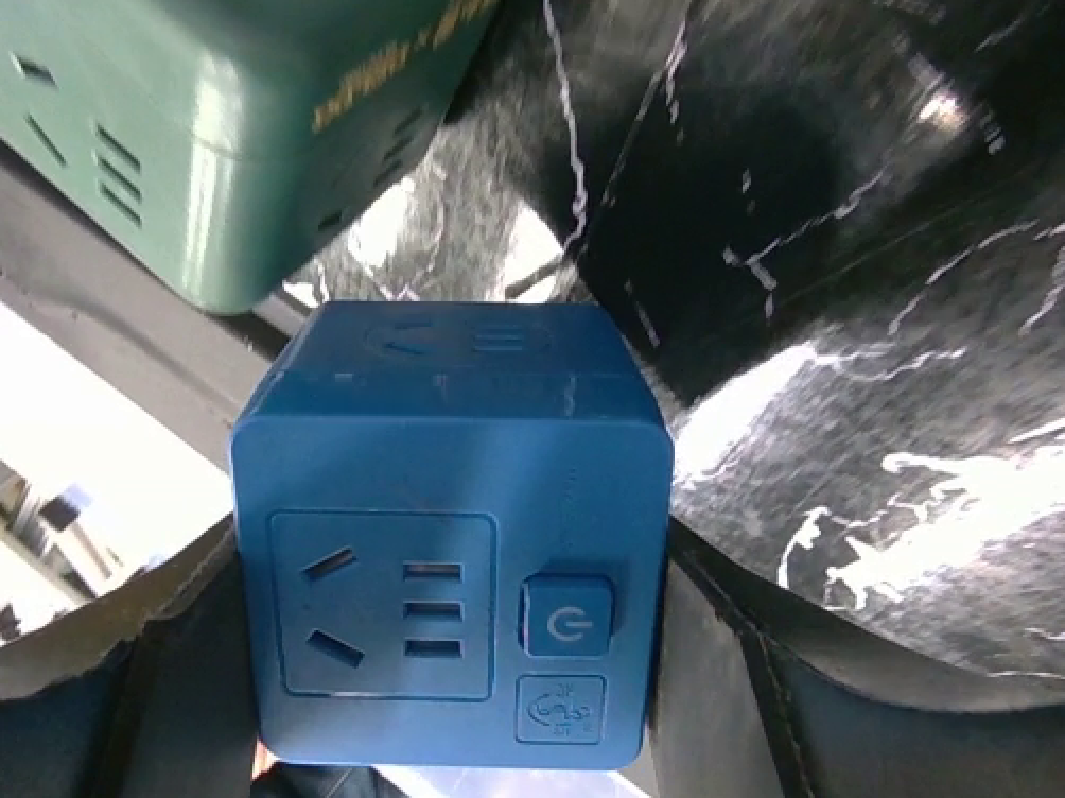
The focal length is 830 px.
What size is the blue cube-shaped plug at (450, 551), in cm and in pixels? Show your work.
Actual size ≈ 7.3 cm
Opposite edges: (450, 304), (450, 765)
Apparent size = 765 − 304 = 461 px
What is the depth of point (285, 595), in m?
0.11
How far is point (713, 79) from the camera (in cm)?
11.5
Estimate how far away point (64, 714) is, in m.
0.07
